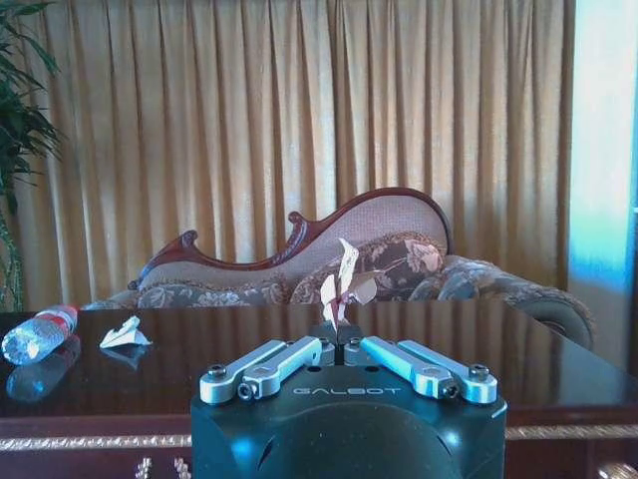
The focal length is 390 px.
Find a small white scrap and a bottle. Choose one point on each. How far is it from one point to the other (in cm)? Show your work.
Small white scrap: pixel (127, 334), depth ≈ 66.2 cm
Bottle: pixel (32, 339), depth ≈ 60.3 cm
Difference in the image plane ≈ 12.1 cm
Depth difference = 66.2 - 60.3 = 5.9 cm
Total distance = √(difference in the image plane² + depth difference²) = √(12.1² + 5.9²) = 13.5 cm
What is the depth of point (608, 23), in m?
1.85
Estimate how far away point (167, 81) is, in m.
2.50
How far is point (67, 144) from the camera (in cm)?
253.9
